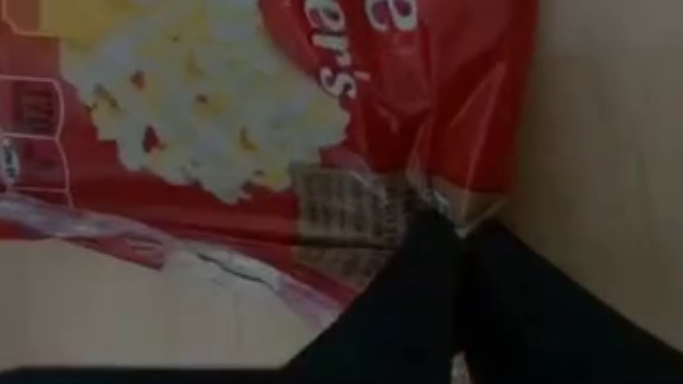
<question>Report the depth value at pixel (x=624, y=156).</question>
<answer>8.6 centimetres</answer>
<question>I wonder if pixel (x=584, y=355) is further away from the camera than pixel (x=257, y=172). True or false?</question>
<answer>false</answer>
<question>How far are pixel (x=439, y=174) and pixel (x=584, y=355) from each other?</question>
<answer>3.9 centimetres</answer>
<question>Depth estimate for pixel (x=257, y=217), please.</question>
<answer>10.5 centimetres</answer>
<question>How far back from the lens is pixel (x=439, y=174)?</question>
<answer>9.5 centimetres</answer>
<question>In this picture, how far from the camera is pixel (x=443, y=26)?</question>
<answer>9.0 centimetres</answer>
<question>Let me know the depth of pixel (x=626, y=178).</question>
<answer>8.6 centimetres</answer>
